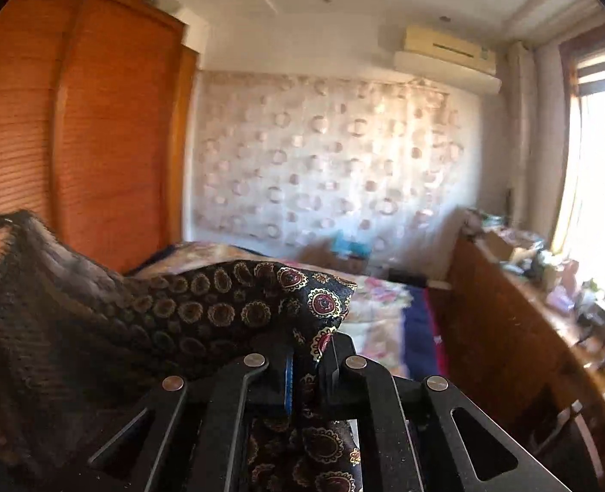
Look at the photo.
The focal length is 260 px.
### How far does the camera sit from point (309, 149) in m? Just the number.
2.01

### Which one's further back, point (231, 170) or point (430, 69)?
point (231, 170)

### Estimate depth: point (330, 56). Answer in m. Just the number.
1.72

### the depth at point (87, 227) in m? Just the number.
0.85

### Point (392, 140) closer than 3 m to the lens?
yes

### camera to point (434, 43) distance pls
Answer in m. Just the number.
1.34

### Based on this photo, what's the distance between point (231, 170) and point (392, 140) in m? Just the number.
1.37

